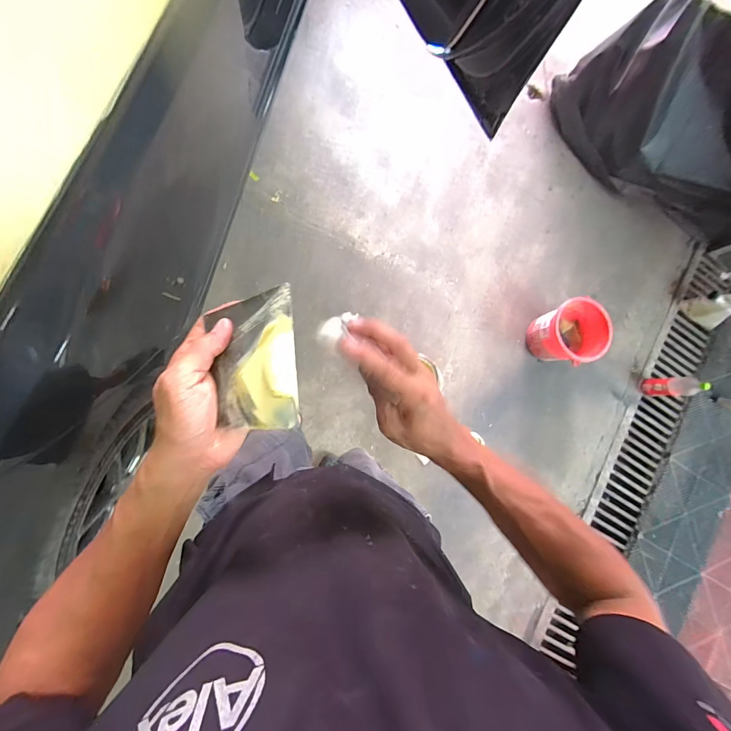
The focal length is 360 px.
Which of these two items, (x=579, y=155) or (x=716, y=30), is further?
(x=579, y=155)

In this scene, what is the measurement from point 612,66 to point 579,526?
1837mm

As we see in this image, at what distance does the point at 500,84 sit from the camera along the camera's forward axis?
1072mm

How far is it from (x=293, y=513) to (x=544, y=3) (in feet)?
3.94

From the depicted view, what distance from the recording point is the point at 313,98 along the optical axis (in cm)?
144.2

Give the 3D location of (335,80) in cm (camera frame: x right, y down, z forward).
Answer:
(-12.5, -117.8, 147.2)

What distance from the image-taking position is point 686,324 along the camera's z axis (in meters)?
1.70

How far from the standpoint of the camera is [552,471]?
5.192 feet

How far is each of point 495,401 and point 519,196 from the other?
90.1 centimetres

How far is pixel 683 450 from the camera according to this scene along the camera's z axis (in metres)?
1.74

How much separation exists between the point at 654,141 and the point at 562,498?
1.56m

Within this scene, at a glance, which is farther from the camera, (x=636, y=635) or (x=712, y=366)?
(x=712, y=366)

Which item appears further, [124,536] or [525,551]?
[525,551]

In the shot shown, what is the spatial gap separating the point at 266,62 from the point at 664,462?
2.31 meters

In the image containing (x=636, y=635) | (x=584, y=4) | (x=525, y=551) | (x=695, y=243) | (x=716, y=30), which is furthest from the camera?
(x=695, y=243)

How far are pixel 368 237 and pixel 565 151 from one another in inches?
41.85

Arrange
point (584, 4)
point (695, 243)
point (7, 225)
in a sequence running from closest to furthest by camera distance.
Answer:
1. point (7, 225)
2. point (584, 4)
3. point (695, 243)

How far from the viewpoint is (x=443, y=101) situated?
1.53 meters

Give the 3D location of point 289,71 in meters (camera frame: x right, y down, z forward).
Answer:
(-0.306, -1.186, 1.437)

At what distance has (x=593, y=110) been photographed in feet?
4.91

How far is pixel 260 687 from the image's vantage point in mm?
204

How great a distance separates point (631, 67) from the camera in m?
1.34

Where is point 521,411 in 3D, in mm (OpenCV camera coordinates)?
(672, 198, 1534)
